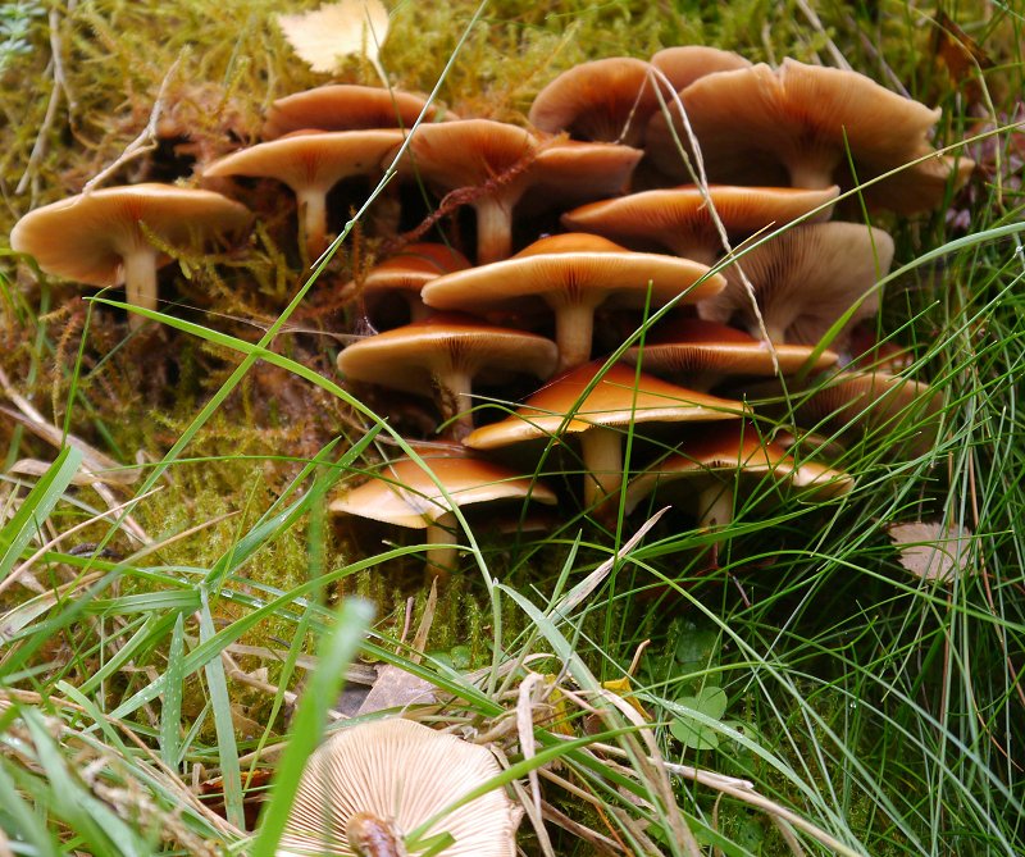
the pale mushroom cap near (573, 278) z distance from camera (meters): 0.263
the mushroom stem near (601, 465) z distance from camera (meters): 0.266
the brown mushroom cap near (793, 126) z distance from camera (meters): 0.292
the yellow fallen leaf near (933, 550) z distance from camera (meters): 0.240
the spot at (310, 217) z distance from camera (meters): 0.294
the spot at (836, 286) z distance from camera (meters): 0.302
depth of the spot at (660, 158) (meters): 0.313
